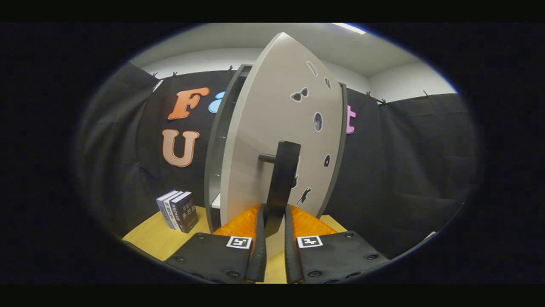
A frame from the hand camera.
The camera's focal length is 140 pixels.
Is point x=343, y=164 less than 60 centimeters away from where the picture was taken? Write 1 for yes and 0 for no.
0
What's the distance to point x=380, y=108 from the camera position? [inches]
36.5 inches from the camera.
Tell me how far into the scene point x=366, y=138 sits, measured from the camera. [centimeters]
Maybe 92.6 centimeters.
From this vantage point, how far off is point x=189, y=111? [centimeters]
Somewhere near 78.8 centimeters.
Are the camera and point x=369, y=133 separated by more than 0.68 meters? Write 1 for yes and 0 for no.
1
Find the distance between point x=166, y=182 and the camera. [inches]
31.9 inches.
